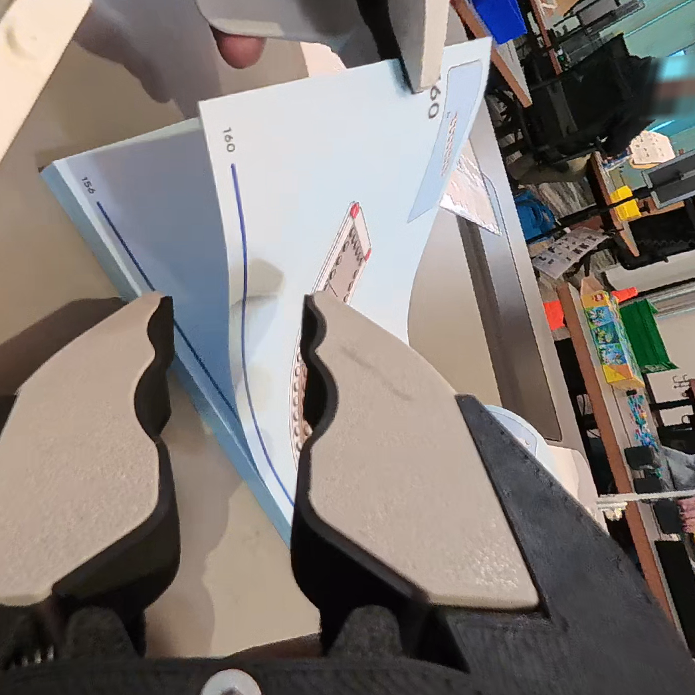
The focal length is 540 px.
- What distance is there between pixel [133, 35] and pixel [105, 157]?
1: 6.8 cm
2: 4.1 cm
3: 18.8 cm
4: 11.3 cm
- 1
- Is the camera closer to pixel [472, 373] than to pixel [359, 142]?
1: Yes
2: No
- 2
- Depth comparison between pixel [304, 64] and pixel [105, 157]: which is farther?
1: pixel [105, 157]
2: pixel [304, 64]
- 2
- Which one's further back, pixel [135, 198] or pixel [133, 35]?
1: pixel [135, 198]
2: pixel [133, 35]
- 2
